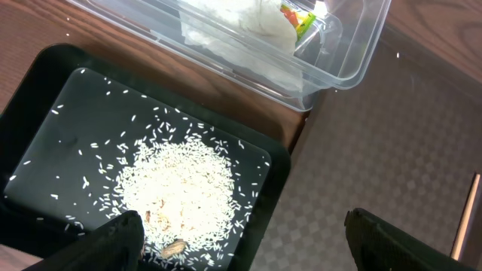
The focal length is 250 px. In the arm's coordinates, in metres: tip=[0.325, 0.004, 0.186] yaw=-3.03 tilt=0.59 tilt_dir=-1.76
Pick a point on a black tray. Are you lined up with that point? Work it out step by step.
Black tray: pixel (68, 71)
Where the gripper would land: (208, 182)
Error right in the picture ≈ -0.156 m
Error up in the picture ≈ 0.119 m
Picture right, in the arm's axes = (cos(yaw), sin(yaw)) = (cos(-3.03), sin(-3.03)) = (-0.994, -0.111)
Picture up, in the arm's axes = (-sin(yaw), cos(yaw)) = (0.111, -0.994)
Move = error right × picture right + error up × picture up = -0.156 × (-0.994, -0.111) + 0.119 × (0.111, -0.994) = (0.168, -0.101) m
Goal = tip + move = (0.325, 0.004) + (0.168, -0.101) = (0.493, -0.097) m
Length of the move = √(0.168² + (-0.101)²) = 0.196 m
Lined up (within 0.02 m)? 0.196 ≥ 0.02, so no
